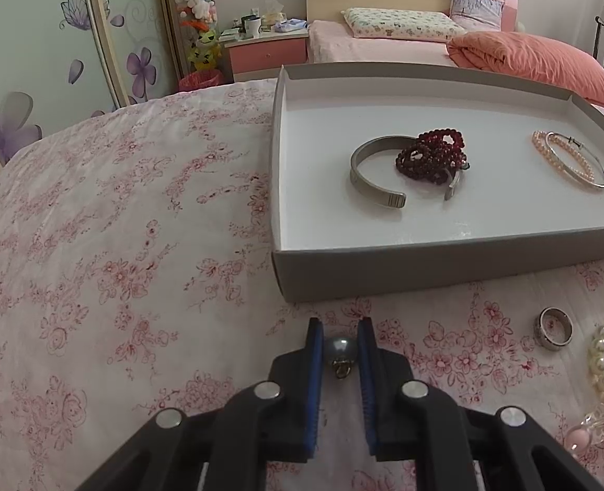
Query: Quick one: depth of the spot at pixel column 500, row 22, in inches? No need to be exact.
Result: 59 inches
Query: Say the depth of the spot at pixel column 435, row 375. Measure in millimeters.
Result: 112 millimeters
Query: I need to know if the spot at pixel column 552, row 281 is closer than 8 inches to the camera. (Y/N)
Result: Y
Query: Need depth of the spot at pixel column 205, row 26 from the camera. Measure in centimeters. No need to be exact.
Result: 154 centimeters
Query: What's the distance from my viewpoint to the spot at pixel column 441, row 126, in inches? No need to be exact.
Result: 9 inches
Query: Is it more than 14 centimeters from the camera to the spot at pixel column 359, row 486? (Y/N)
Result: N
